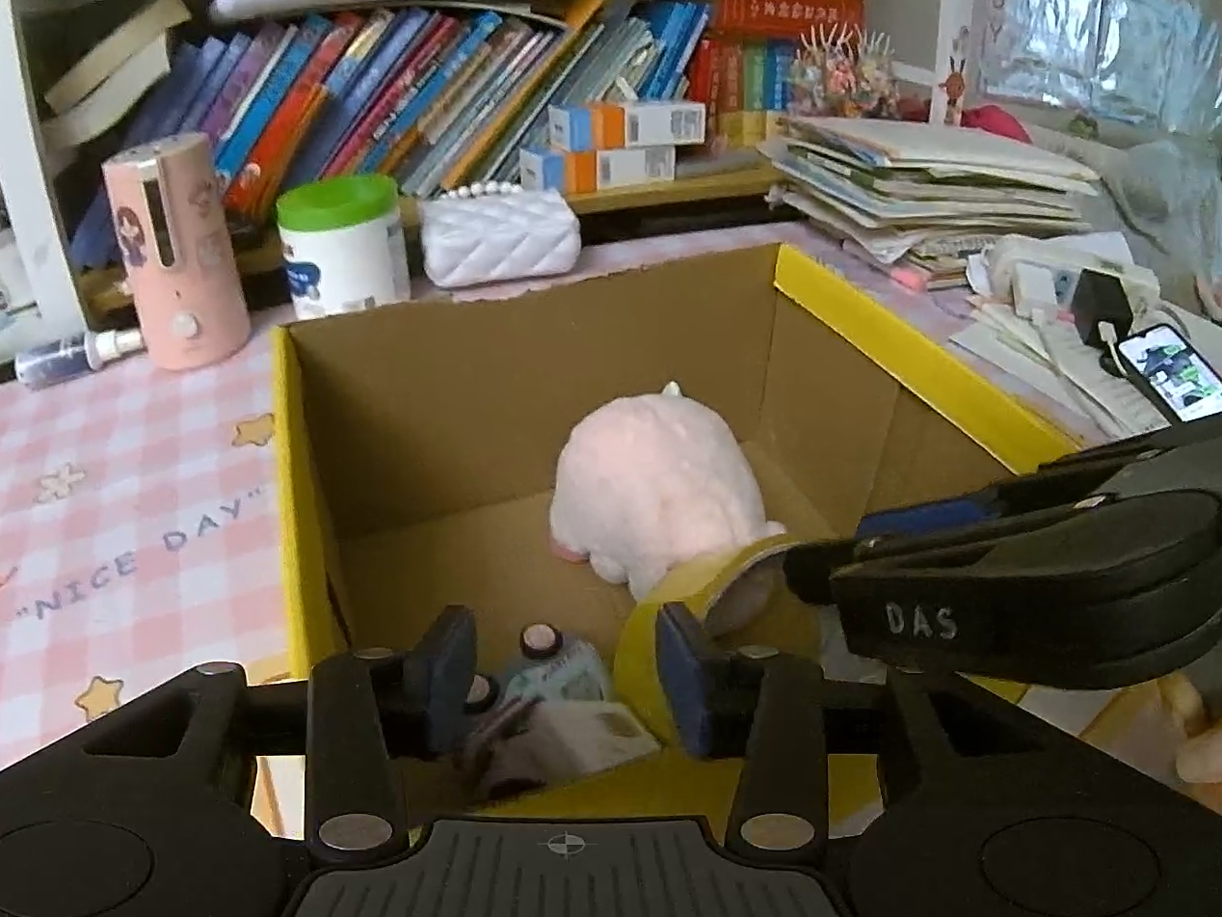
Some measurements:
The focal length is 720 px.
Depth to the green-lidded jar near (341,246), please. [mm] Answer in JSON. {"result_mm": 471}
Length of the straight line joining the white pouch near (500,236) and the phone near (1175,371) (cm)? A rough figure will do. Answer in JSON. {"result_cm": 55}
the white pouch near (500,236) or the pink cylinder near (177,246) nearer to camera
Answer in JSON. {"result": "pink cylinder"}
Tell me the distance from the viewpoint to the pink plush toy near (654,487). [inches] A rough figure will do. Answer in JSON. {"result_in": 11}
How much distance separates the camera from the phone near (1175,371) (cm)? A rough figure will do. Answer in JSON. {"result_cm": 41}
